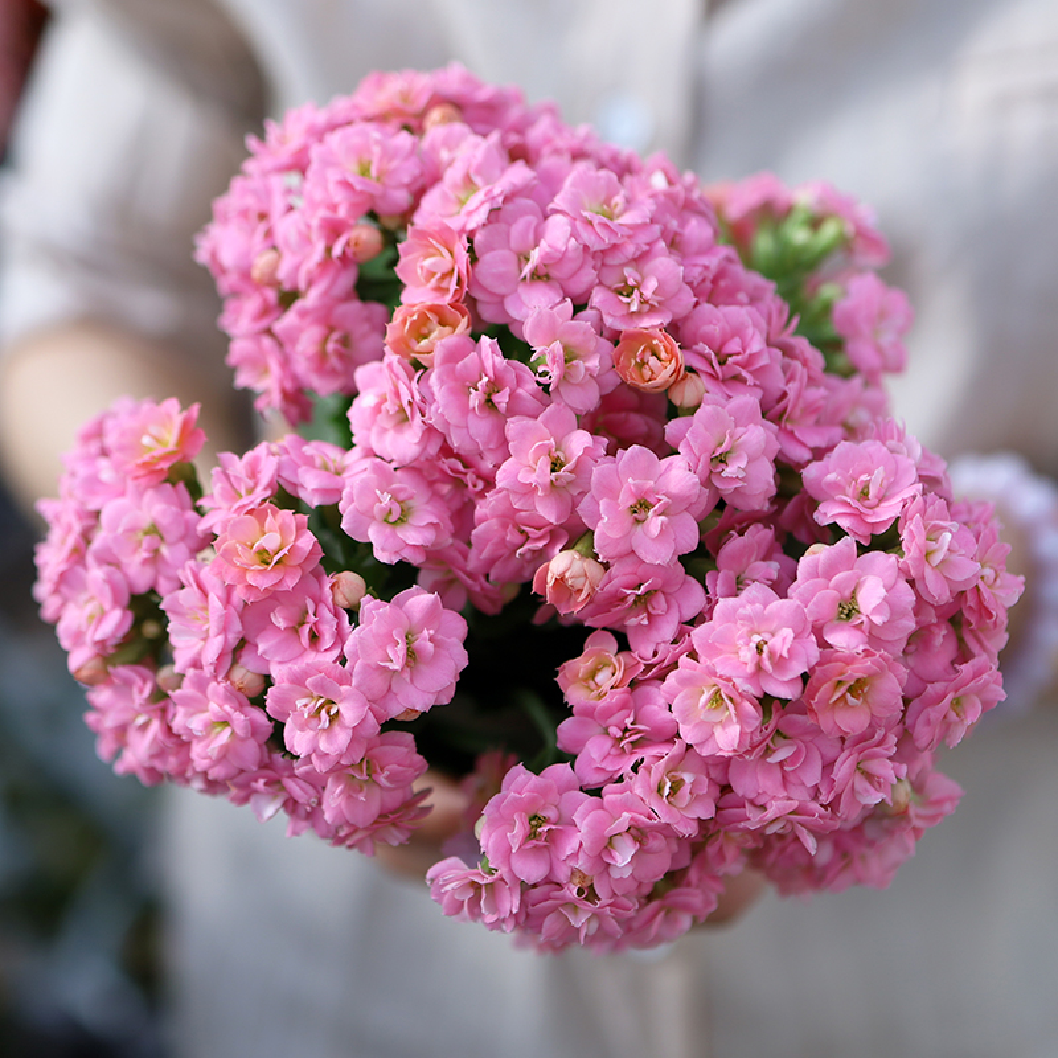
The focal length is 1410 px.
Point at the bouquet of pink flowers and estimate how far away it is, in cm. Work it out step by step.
Pixel: (540, 524)
Opposite edges: (123, 405), (996, 702)
Size in the image = √((996 − 123)² + (702 − 405)²) = 922 px
True size ≈ 17.0 cm
Distance = focal length × true size / size in the image = 1410 × 17.0 / 922 = 26.0 cm
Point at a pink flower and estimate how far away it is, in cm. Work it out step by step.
Pixel: (406, 652)
Opposite edges: (386, 717), (426, 591)
Size in the image = √((426 − 386)² + (717 − 591)²) = 132 px
True size ≈ 2.3 cm
Distance = focal length × true size / size in the image = 1410 × 2.3 / 132 = 24.6 cm
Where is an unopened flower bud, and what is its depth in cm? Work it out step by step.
Pixel: (425, 329)
Opposite edges: (386, 343), (468, 312)
Size in the image = √((468 − 386)² + (343 − 312)²) = 88 px
True size ≈ 1.6 cm
Distance = focal length × true size / size in the image = 1410 × 1.6 / 88 = 25.6 cm
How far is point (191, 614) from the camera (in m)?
0.261
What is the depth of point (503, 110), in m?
0.311
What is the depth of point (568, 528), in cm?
25.8
